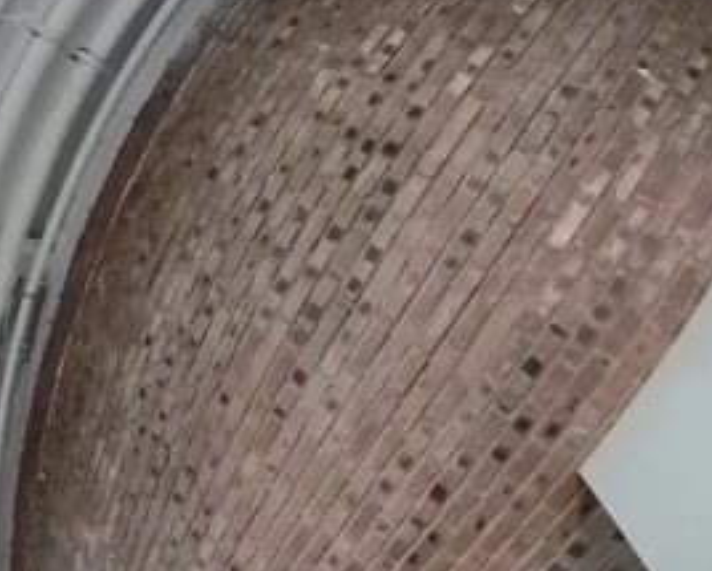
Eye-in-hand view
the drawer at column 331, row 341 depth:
can't see any drawer
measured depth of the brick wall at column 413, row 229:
101.4 cm
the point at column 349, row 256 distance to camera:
105.9 cm
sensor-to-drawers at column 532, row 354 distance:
can't see any drawers
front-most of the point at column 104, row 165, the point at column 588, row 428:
the point at column 588, row 428
